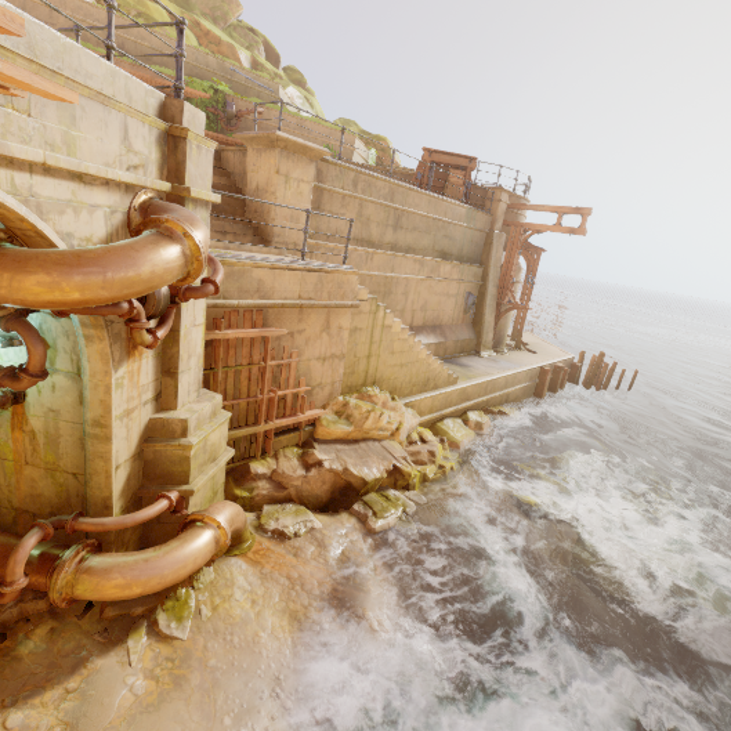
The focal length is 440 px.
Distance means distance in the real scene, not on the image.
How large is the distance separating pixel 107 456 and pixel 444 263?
13.5 meters

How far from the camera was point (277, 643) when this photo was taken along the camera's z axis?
20.4 feet

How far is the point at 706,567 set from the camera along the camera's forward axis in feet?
32.8

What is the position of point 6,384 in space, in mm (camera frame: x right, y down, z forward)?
(-3631, 195, 4727)

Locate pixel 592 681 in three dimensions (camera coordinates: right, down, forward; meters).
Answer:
(3.63, 5.04, 6.84)

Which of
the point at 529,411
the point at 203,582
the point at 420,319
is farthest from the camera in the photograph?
the point at 529,411

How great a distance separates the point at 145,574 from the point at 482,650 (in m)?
5.33

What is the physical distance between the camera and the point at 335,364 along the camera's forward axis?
9807 millimetres

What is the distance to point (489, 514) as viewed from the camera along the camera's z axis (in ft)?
34.0

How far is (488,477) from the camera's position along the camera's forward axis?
12.7 m

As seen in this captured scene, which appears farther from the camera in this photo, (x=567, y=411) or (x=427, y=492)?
(x=567, y=411)

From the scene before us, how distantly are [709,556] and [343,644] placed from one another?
9.71m

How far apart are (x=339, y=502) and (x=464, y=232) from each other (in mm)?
12233

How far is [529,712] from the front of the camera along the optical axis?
248 inches

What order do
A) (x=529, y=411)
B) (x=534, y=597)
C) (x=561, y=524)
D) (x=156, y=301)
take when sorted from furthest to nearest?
1. (x=529, y=411)
2. (x=561, y=524)
3. (x=534, y=597)
4. (x=156, y=301)

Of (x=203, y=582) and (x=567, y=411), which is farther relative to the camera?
(x=567, y=411)

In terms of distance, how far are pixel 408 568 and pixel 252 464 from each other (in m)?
3.55

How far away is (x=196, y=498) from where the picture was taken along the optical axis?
6.73 m

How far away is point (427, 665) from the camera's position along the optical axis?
21.8 feet

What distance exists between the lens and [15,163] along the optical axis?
12.0 ft

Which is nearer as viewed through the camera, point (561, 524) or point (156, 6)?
point (561, 524)

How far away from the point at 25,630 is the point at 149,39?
1859 centimetres

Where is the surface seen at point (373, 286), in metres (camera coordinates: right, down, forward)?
(0.31, -2.50, 14.01)
